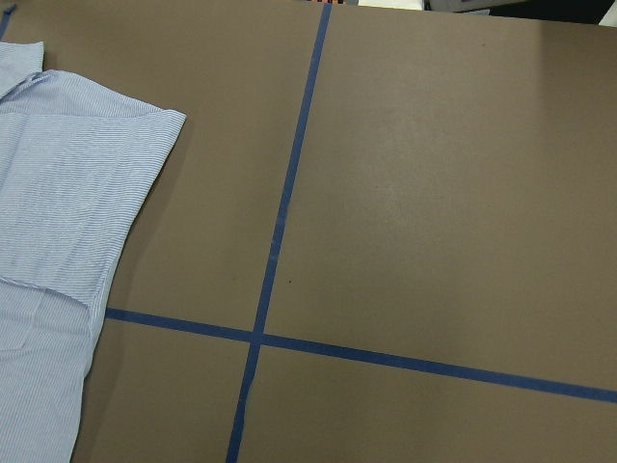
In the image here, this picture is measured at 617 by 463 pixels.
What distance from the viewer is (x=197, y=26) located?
53.6 cm

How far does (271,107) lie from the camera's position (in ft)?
1.62

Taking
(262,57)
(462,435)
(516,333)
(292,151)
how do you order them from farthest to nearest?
(262,57)
(292,151)
(516,333)
(462,435)

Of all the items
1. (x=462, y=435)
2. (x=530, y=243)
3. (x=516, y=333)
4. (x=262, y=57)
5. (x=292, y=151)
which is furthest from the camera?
(x=262, y=57)

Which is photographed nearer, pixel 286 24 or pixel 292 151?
pixel 292 151

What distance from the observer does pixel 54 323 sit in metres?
0.42

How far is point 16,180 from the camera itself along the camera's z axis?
481mm

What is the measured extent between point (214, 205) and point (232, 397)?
0.19 metres

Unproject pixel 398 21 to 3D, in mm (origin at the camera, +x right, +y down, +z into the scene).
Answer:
(104, -244, 521)

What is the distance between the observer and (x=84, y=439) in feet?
1.28

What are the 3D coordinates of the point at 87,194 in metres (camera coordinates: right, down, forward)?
(-0.234, -0.037, 0.468)

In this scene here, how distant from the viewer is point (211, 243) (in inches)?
17.49

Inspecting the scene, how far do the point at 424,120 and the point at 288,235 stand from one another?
0.631 ft

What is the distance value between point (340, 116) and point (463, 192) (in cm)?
15.2

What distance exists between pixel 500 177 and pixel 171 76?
380 millimetres

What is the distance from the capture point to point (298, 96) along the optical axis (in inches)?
19.50

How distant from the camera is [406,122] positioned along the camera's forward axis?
0.48 meters

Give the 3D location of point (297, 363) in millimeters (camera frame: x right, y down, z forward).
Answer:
(-11, 120, 402)

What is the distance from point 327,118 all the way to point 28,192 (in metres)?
0.33

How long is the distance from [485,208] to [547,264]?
7.6 centimetres

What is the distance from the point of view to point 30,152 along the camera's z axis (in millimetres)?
491

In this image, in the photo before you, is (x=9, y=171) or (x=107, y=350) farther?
(x=9, y=171)

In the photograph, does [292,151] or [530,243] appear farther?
[292,151]
